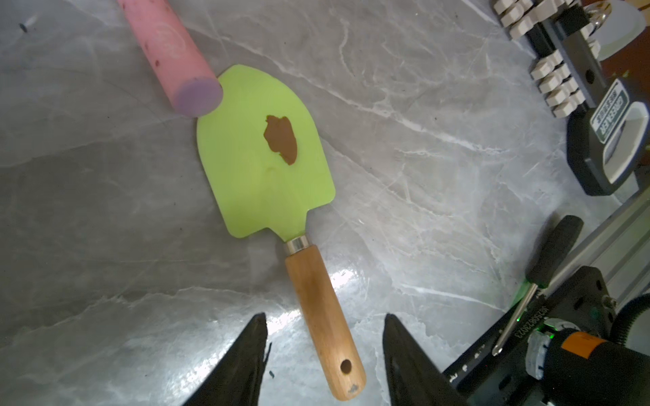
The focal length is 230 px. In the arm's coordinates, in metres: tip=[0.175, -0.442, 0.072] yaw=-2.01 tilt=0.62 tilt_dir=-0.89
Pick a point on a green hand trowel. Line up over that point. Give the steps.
Green hand trowel: at (267, 192)
Going straight down, the gripper lands at: (304, 300)
Offset right in the picture ~ -0.020 m
Offset up in the picture ~ 0.060 m
Picture right, in the arm's axes = (cos(yaw), sin(yaw)) = (cos(-2.01), sin(-2.01)) = (-0.425, -0.905)
Picture up, in the arm's axes = (-sin(yaw), cos(yaw)) = (0.905, -0.425)
Move = offset right * picture right + offset up * picture up = -0.020 * (-0.425, -0.905) + 0.060 * (0.905, -0.425) = (0.063, -0.007) m
Target = tip + move = (0.175, -0.442) + (0.063, -0.007) = (0.238, -0.449) m
Distance to move = sqrt(0.063**2 + (-0.007)**2) = 0.063 m
Lined up before the move (within 0.02 m)? 0.063 >= 0.02, so no
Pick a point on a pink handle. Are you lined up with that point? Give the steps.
Pink handle: at (181, 68)
Going straight down, the gripper lands at: (304, 300)
Offset right in the picture ~ -0.062 m
Offset up in the picture ~ 0.109 m
Picture right, in the arm's axes = (cos(yaw), sin(yaw)) = (cos(-2.01), sin(-2.01)) = (-0.425, -0.905)
Picture up, in the arm's axes = (-sin(yaw), cos(yaw)) = (0.905, -0.425)
Move = offset right * picture right + offset up * picture up = -0.062 * (-0.425, -0.905) + 0.109 * (0.905, -0.425) = (0.125, 0.010) m
Target = tip + move = (0.175, -0.442) + (0.125, 0.010) = (0.300, -0.432) m
Distance to move = sqrt(0.125**2 + 0.010**2) = 0.125 m
Lined up (within 0.02 m)? 0.125 >= 0.02, so no
